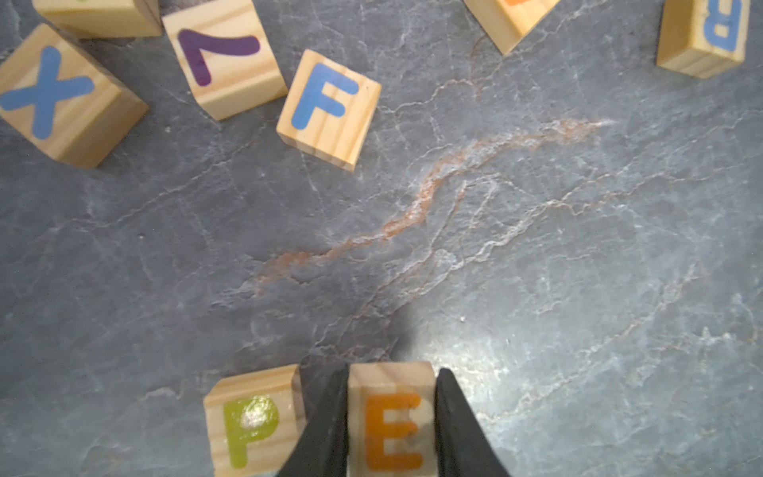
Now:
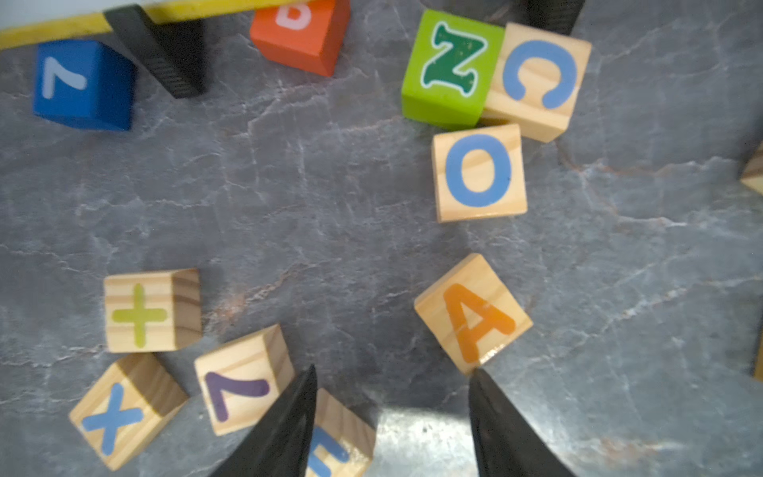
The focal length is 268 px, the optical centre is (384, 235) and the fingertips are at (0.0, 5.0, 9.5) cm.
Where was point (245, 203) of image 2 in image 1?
out of view
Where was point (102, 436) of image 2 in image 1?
[32, 115]
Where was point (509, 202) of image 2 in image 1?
out of view
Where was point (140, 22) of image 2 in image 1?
out of view
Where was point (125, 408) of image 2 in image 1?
[66, 78]
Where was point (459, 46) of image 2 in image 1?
out of view
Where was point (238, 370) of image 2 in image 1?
[220, 26]
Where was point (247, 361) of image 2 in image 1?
[231, 17]
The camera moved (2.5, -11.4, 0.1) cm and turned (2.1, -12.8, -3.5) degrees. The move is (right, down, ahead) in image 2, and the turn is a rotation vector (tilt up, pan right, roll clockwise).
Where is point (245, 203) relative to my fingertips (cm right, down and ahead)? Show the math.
Same point in image 1: out of view, so can't triangulate
Estimated depth ≈ 11.8 cm
Right of the camera = (x - centre x) · depth / focal length = (245 - 384) · 11.8 / 268 = -6.1 cm
Down from the camera = (y - centre y) · depth / focal length = (203 - 235) · 11.8 / 268 = -1.4 cm
Offset = (right, down, depth) - fingertips = (-6.1, -1.4, 11.8) - (0.0, 5.0, 9.5) = (-6.1, -6.4, 2.3) cm
Between the fingers? no
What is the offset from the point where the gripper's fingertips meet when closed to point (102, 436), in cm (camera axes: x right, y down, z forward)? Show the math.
Same point in image 1: (32, 115)
Lens distortion: small
Without the rotation = (32, 115) rotated by (-2.1, 12.8, 3.5) degrees = (168, 135)
Shift in y = 135 - 436 = -301 px
Pixels from centre = 135 - 235 = -100 px
Depth = (focal length · move down - pixels from centre · move ahead) / shift = (268 · (-11.4) - (-100) · 0.1) / (-301) = (-3055.2 - (-10)) / (-301) = -3045.2 / (-301) = 10.1 cm
Right of the camera ≈ -10.7 cm
Down from the camera ≈ 7.1 cm
Offset = (right, down, depth) - fingertips = (-10.7, 7.1, 10.1) - (0.0, 5.0, 9.5) = (-10.7, 2.1, 0.6) cm
Between the fingers? no
